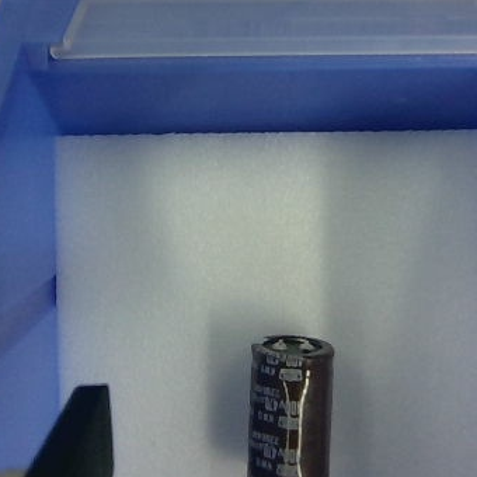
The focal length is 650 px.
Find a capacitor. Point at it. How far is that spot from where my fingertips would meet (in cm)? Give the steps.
Where the fingertips would meet: pixel (304, 393), depth: about 16.0 cm
Capacitor: pixel (291, 382), depth: about 22.4 cm
Ahead = object depth - fingertip depth = 22.4 - 16.0 = 6.4 cm
Right of the fingertips: about 0.0 cm
Down from the fingertips: about 2.0 cm
Distance = sqrt(ahead^2 + right^2 + down^2) = sqrt(6.4^2 + 0.0^2 + 2.0^2) = 6.7 cm
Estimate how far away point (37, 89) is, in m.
0.217
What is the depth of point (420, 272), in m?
0.264
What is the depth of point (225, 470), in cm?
25.8
